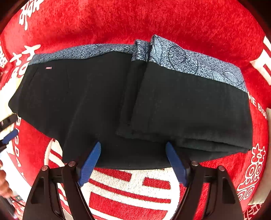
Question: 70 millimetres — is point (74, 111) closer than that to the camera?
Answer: No.

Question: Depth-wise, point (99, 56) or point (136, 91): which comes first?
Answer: Point (136, 91).

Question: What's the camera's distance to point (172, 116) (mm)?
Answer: Roughly 110 millimetres.

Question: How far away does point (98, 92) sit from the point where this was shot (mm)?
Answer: Roughly 148 millimetres.

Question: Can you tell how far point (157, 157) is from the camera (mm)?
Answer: Roughly 111 millimetres.

